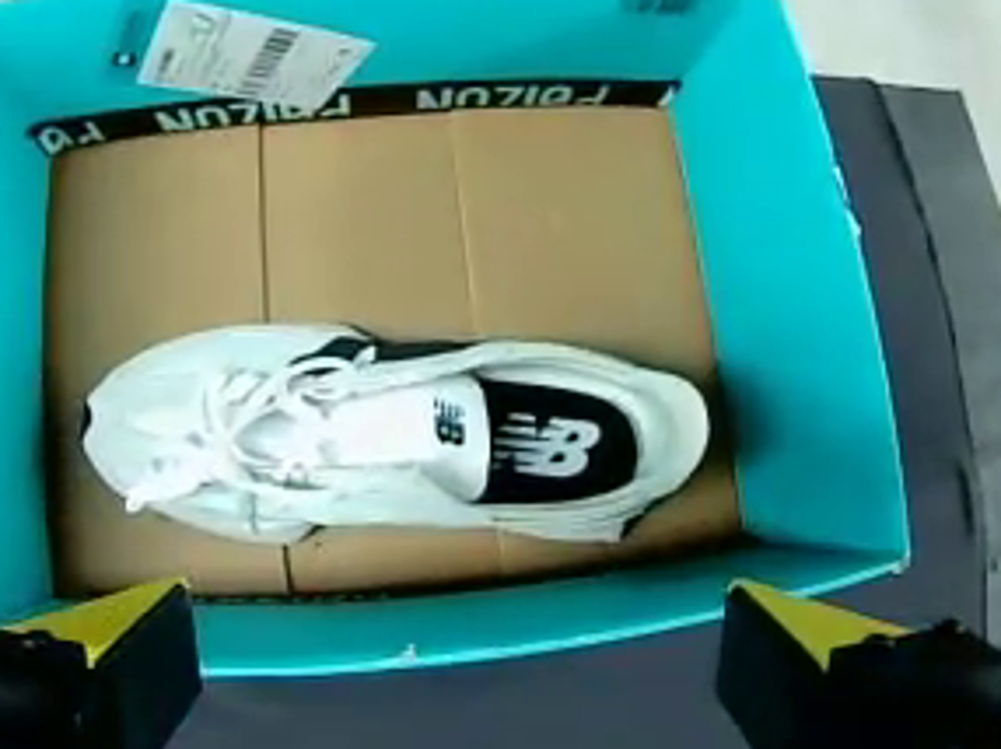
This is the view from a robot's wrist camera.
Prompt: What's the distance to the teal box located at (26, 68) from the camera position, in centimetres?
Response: ~31.4 cm

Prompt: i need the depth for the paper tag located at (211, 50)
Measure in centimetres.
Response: ~33.5 cm

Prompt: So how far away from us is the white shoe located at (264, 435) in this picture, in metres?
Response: ~0.300 m

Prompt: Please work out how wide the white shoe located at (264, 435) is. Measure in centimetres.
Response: ~7.6 cm

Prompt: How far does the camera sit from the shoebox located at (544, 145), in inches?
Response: ~17.0 in

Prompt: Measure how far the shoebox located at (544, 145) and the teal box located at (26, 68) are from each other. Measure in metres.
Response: ~0.299 m

